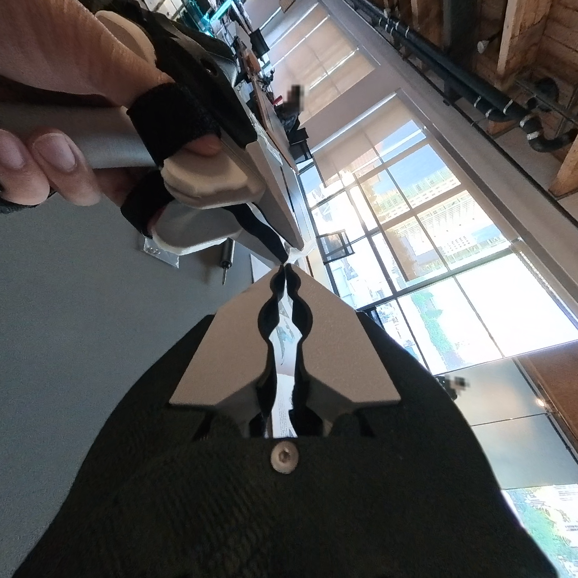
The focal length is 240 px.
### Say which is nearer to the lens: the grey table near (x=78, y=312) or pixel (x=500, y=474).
the grey table near (x=78, y=312)

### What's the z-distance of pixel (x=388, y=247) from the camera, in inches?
approximately 156in

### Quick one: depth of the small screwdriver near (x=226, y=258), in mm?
approximately 336mm

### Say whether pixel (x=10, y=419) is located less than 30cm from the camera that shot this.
yes

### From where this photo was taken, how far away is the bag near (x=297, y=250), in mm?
approximately 161mm

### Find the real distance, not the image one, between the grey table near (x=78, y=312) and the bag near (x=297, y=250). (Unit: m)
approximately 0.16m

